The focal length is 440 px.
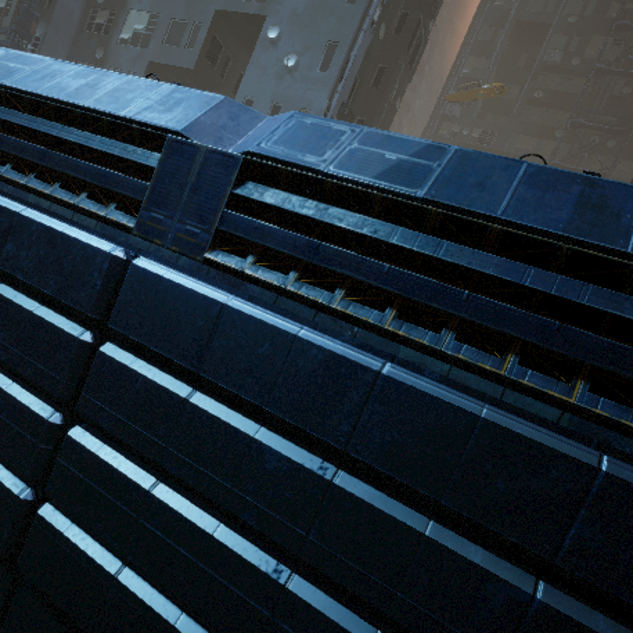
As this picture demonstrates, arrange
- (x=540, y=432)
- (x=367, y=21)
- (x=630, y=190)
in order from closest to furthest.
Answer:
(x=540, y=432) → (x=630, y=190) → (x=367, y=21)

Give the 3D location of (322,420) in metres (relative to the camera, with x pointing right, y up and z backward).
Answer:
(0.03, -0.85, -3.53)

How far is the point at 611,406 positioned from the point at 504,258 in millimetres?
1337

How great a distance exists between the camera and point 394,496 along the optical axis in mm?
3454

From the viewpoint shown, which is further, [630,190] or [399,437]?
[630,190]

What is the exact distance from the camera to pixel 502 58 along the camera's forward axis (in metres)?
44.7

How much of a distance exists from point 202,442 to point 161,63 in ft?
81.1

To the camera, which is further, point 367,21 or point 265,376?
point 367,21

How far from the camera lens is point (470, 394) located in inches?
144

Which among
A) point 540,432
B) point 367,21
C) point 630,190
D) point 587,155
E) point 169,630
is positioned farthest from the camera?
point 587,155

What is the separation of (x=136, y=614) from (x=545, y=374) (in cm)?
415

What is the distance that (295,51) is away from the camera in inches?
813

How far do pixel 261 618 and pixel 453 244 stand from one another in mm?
3498

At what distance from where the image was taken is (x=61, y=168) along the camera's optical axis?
534 cm

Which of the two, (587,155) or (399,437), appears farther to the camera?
(587,155)

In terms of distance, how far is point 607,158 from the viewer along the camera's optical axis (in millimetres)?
40579

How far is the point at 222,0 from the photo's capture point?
72.9 feet

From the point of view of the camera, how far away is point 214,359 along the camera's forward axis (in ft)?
12.7

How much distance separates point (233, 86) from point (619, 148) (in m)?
31.4

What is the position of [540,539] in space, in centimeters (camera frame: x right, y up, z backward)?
(147, -149, -301)

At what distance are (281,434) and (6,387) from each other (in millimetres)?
3320

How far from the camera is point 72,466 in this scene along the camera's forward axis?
4198mm

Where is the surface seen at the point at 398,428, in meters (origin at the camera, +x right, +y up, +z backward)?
(0.60, -0.86, -3.36)
